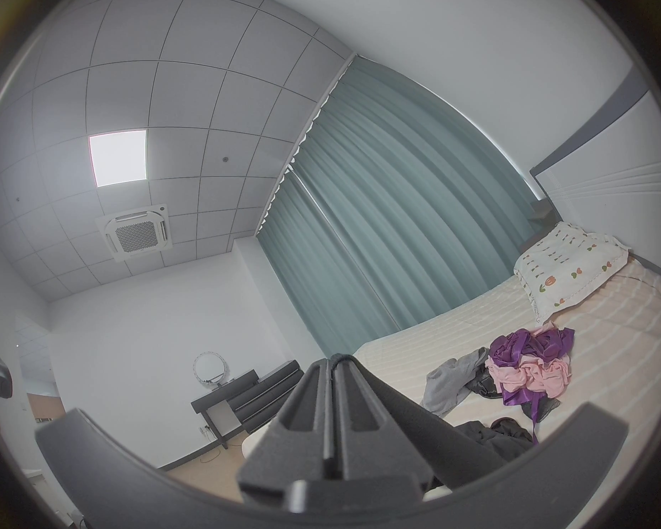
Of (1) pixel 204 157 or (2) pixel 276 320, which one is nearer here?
(1) pixel 204 157

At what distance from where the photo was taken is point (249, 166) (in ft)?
6.858

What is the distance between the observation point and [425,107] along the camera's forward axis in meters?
1.174

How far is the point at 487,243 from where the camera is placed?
1182mm

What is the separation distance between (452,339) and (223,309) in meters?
3.193

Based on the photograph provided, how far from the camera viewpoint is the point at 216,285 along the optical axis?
2.956 metres

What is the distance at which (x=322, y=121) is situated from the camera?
1.877 m

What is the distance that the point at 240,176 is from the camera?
84.11 inches

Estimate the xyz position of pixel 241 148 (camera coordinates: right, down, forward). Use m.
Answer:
(-1.027, -1.359, 1.798)

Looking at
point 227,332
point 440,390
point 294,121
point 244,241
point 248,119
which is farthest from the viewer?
point 244,241

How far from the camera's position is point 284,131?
192.4cm

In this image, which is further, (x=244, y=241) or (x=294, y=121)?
(x=244, y=241)

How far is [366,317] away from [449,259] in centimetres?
117.6

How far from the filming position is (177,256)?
101.54 inches

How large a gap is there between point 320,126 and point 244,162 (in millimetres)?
1035

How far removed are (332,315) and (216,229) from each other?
2302 mm

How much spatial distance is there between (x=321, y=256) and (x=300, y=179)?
108.1 cm

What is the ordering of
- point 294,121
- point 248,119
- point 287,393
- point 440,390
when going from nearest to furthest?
point 440,390, point 248,119, point 294,121, point 287,393

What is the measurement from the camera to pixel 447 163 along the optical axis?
123.1 cm

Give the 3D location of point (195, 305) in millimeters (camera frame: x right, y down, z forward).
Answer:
(-2231, 677, 2585)

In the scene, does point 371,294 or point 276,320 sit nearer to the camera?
point 371,294

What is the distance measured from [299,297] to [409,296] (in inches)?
73.10

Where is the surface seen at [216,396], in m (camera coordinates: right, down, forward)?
(-1.485, 1.725, 1.834)
